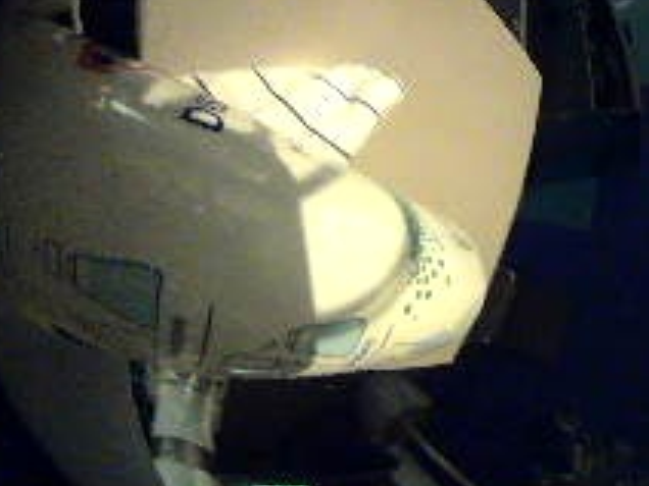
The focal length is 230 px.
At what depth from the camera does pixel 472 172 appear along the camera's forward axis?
354mm

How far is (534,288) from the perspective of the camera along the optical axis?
1.07 m

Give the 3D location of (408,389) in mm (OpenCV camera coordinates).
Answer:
(479, 967, 1309)

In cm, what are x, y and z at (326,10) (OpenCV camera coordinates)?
(-1.6, -30.8, 21.3)

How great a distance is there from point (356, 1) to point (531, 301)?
1693mm

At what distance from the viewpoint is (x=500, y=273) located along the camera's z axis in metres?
1.09

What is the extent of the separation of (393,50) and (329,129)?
204mm

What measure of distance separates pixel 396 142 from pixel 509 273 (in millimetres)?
1279

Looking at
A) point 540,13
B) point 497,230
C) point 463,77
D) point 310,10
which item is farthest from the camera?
point 540,13

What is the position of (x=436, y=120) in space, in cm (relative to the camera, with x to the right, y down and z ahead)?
(17.7, -19.5, 30.5)

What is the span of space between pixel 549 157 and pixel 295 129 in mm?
1486

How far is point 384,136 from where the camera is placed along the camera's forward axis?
0.950ft

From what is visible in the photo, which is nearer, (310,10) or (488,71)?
(310,10)

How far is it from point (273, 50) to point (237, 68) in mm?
51

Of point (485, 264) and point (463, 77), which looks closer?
point (463, 77)

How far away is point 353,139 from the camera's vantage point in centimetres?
19.7

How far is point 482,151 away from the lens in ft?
1.15

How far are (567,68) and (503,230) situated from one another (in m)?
1.32

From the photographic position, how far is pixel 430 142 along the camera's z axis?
313 mm

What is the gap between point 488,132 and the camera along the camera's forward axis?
343 mm

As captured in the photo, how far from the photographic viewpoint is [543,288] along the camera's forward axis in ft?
3.31

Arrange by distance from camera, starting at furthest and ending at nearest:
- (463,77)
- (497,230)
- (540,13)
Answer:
(540,13), (497,230), (463,77)

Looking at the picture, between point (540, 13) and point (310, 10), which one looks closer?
point (310, 10)
